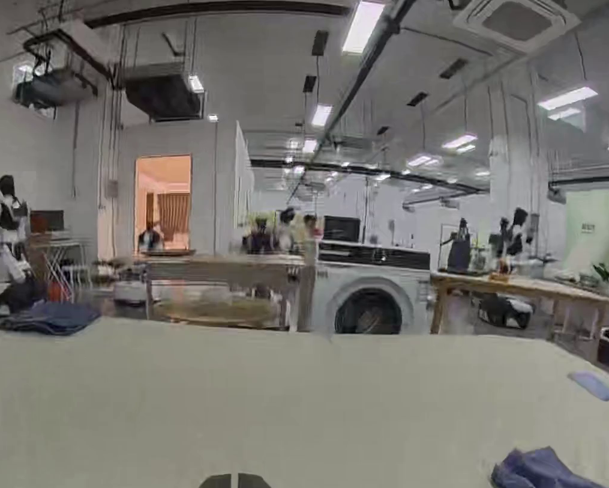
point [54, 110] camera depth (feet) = 16.9
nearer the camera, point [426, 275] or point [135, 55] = point [426, 275]
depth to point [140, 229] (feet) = 20.7
